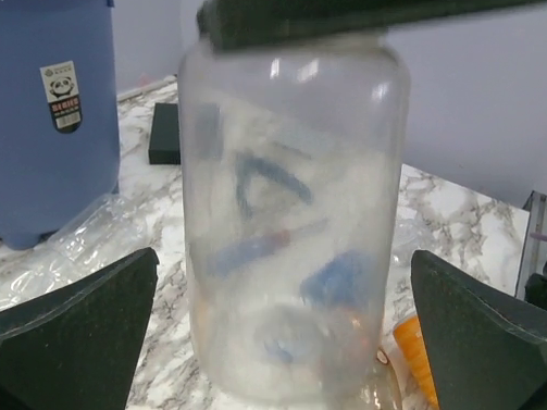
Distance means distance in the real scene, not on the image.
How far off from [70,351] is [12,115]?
1.182 ft

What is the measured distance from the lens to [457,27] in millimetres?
617

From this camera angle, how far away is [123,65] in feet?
2.676

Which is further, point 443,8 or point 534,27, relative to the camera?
point 534,27

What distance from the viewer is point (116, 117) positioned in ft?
1.640

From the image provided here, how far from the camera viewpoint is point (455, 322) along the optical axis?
105 millimetres

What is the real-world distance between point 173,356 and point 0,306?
0.179m

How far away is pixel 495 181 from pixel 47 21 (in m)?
0.667

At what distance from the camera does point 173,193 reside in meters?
0.596

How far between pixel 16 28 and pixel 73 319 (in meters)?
0.339

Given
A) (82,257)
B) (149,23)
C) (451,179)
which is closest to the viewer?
(82,257)

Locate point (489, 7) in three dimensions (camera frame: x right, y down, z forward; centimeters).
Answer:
(5.4, -4.9, 10.2)

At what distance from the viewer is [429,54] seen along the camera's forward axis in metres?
0.657

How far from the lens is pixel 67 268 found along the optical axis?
47.2cm

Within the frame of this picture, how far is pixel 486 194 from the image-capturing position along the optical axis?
2.357 feet

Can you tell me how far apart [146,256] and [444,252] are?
1.613 ft

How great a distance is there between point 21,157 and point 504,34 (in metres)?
0.627

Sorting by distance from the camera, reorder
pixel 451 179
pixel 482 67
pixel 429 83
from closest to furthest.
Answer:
pixel 482 67, pixel 429 83, pixel 451 179

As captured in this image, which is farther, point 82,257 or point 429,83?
point 429,83

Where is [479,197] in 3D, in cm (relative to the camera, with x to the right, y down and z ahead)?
(33.4, -1.3, 66.9)

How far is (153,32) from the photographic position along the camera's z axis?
842 mm

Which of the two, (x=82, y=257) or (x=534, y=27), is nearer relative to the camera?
(x=82, y=257)

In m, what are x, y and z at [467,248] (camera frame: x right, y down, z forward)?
(0.264, 0.059, 0.563)
